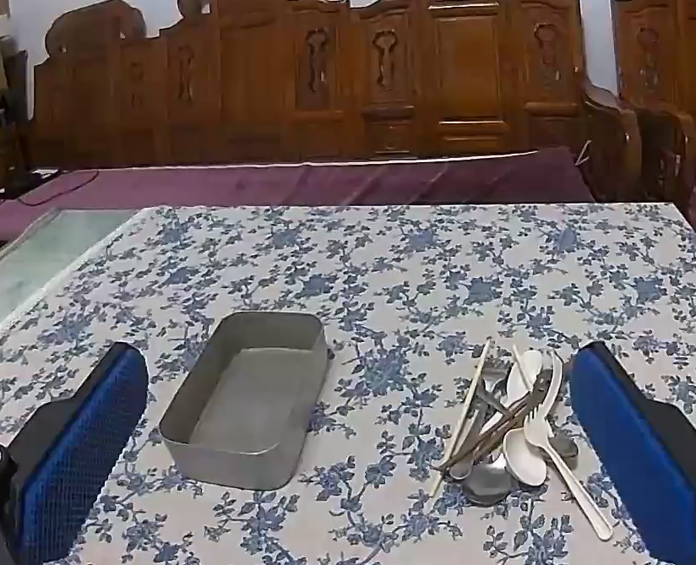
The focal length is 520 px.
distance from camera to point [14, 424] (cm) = 52
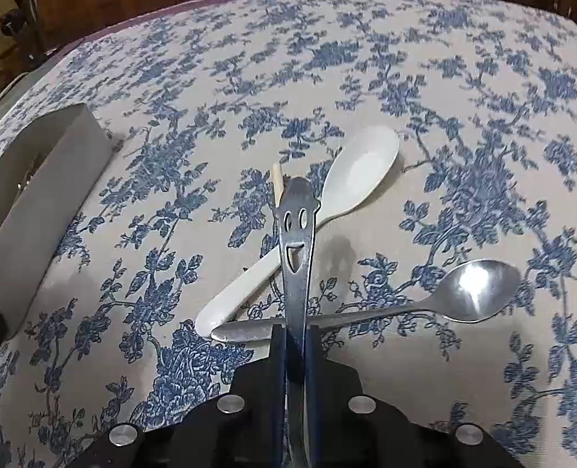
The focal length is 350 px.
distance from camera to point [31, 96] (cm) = 54
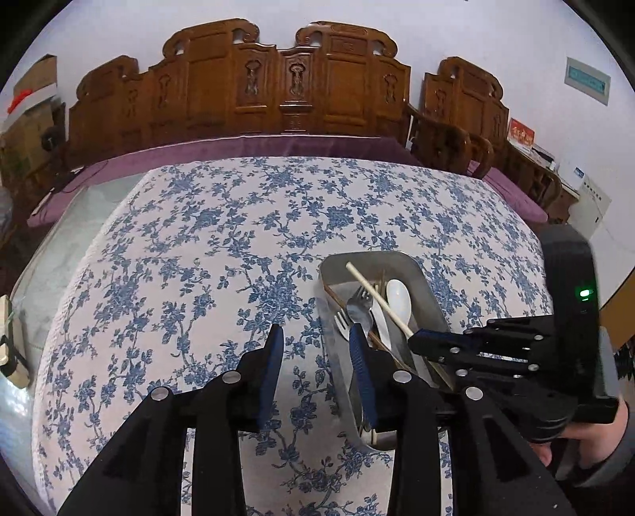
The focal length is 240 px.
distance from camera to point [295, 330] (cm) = 27
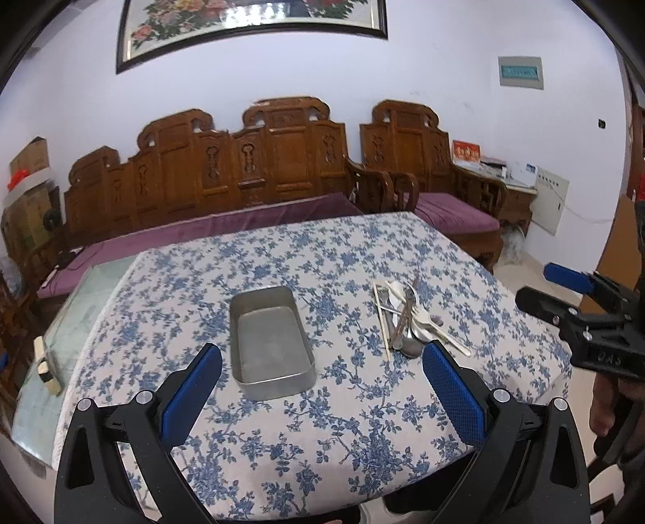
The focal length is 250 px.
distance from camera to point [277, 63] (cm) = 107
